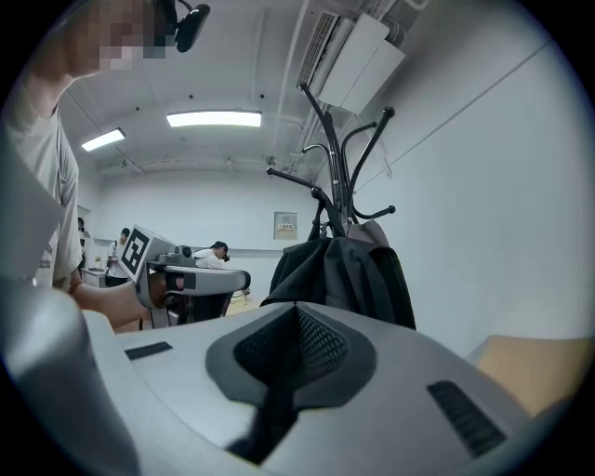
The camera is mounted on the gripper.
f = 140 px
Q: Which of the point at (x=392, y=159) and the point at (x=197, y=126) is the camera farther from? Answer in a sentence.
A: The more distant is the point at (x=197, y=126).
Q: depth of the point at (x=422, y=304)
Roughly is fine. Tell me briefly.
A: Somewhere near 0.8 m.
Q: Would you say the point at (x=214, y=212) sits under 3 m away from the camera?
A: yes
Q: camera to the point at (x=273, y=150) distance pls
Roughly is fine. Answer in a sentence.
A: The camera is 2.2 m from the point at (x=273, y=150).
